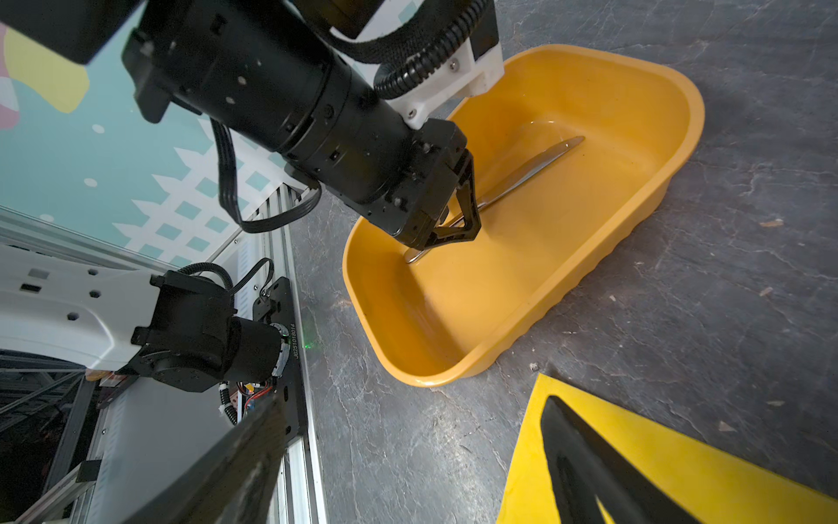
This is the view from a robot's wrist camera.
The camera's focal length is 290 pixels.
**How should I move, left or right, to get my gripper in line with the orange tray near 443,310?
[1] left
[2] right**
[2]

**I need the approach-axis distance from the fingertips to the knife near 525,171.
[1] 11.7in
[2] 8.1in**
[2]

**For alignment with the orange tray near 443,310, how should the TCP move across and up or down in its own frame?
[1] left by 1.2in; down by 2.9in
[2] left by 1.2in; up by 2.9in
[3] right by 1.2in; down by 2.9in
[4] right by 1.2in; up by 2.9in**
[3]

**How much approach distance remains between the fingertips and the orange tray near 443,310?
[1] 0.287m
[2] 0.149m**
[2]

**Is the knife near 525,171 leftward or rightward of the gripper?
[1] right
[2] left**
[1]

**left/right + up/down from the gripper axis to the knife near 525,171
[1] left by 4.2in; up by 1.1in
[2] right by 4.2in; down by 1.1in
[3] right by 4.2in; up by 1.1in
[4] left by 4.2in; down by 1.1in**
[3]

